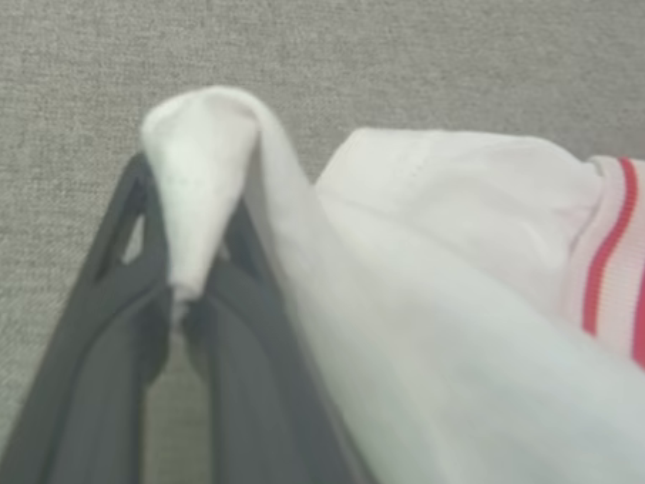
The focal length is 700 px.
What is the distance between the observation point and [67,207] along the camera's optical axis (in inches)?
6.09

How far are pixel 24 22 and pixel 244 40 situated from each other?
63mm

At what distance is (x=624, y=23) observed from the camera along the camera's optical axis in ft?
0.809

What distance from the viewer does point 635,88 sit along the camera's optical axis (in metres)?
0.228

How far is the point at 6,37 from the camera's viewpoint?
0.175 meters

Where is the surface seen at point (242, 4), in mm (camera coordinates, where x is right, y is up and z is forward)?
(-23, 73, 205)

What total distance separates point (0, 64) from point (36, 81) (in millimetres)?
12

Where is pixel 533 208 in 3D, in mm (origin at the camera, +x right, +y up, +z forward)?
(50, 9, 176)

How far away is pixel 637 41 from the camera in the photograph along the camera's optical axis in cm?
24.2

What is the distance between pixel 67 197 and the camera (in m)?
0.156

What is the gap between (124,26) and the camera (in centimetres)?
18.9

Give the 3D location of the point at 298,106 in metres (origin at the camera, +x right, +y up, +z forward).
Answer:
(-0.006, 0.037, 0.188)

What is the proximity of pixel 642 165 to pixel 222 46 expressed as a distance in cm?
11.8

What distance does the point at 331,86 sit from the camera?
196mm

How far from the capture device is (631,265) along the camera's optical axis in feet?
0.600

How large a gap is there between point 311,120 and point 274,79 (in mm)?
17
